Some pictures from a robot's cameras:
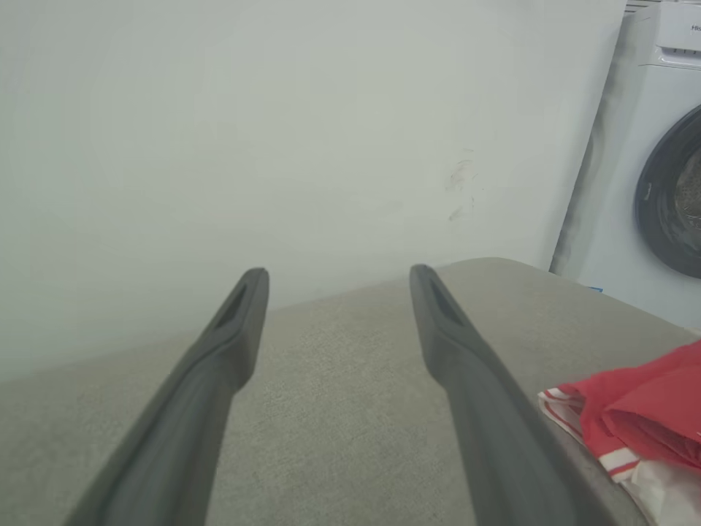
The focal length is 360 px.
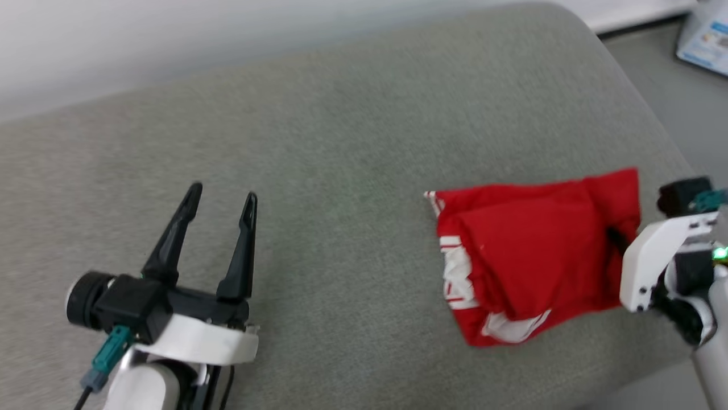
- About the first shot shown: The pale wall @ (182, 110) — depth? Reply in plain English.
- The pale wall @ (182, 110) sits about 460 millimetres away.
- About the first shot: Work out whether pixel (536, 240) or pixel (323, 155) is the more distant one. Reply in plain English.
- That would be pixel (536, 240).
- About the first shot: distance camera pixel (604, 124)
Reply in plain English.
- 979 millimetres, roughly.
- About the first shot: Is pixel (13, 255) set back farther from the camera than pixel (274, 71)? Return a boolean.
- False
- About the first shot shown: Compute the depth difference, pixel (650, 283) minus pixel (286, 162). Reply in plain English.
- 498 millimetres.
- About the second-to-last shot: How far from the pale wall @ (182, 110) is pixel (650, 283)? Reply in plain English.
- Roughly 1314 millimetres.
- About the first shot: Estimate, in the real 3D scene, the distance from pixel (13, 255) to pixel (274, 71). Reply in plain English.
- Looks like 407 millimetres.
